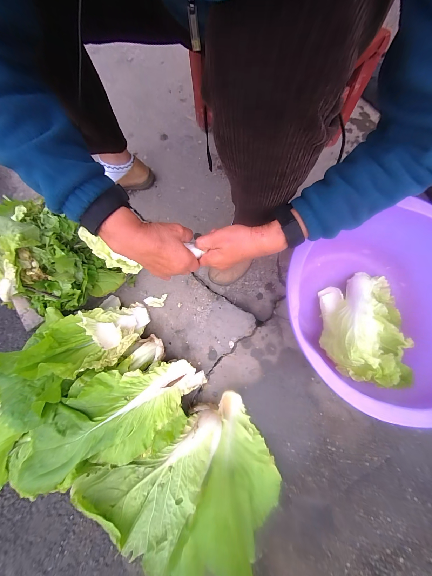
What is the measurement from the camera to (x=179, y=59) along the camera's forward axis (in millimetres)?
711

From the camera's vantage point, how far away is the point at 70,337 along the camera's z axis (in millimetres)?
480

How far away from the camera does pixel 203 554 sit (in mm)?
405

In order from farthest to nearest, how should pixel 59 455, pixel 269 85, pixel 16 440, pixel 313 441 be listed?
pixel 313 441
pixel 16 440
pixel 59 455
pixel 269 85

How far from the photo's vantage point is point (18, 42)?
0.654 feet

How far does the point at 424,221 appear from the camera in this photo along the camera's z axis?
20.22 inches

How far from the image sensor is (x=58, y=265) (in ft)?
1.543

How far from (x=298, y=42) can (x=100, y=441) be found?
0.562m

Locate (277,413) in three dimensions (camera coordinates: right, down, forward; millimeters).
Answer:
(145, 297, 520)

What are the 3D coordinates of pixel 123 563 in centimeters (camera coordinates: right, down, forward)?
(-27.9, 83.0, 66.2)

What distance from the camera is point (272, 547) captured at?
0.612m

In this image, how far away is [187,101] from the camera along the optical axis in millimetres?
707

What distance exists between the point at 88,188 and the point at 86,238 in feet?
0.520

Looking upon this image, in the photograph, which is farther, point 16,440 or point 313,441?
point 313,441

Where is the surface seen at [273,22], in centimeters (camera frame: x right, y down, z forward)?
(3.6, -16.8, 14.0)

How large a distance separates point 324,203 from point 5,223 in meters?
0.568

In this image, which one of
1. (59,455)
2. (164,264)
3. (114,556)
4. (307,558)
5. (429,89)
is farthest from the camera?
(114,556)

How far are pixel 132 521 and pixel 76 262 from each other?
50.2 cm

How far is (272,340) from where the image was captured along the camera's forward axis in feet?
1.804

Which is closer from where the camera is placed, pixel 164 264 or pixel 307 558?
pixel 164 264

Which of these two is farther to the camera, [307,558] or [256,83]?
[307,558]

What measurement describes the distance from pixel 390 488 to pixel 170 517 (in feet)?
2.167

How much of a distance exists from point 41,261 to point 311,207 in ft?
1.723
